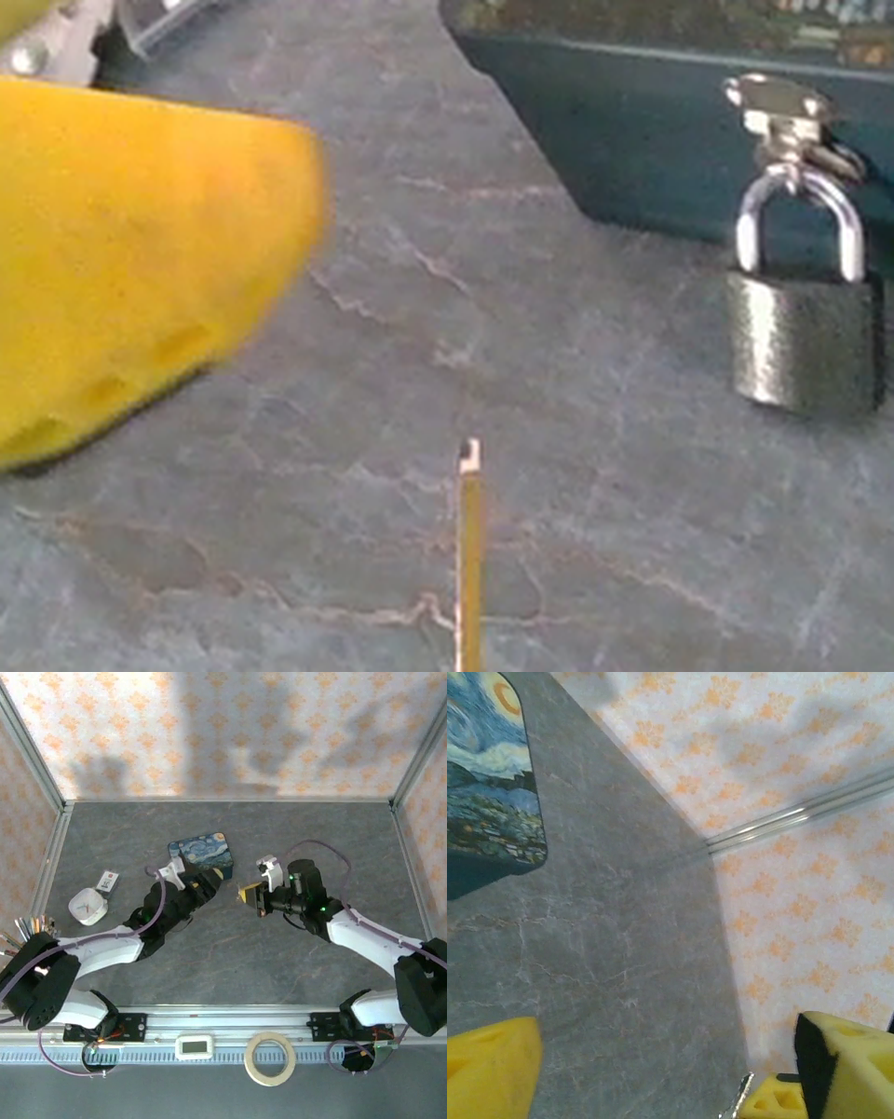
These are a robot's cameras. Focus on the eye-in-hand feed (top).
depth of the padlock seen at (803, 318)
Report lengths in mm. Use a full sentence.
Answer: The estimated depth of the padlock seen at (803, 318) from the camera is 256 millimeters.
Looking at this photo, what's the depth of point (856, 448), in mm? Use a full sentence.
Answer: The camera is separated from point (856, 448) by 262 millimeters.
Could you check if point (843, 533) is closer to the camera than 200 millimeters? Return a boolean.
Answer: false
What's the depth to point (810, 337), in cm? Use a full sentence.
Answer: Looking through the camera, point (810, 337) is about 25.7 centimeters away.
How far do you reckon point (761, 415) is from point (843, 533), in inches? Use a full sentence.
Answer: Point (843, 533) lies at a distance from point (761, 415) of about 1.3 inches.
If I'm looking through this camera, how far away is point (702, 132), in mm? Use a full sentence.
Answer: The distance from the camera to point (702, 132) is 260 millimeters.
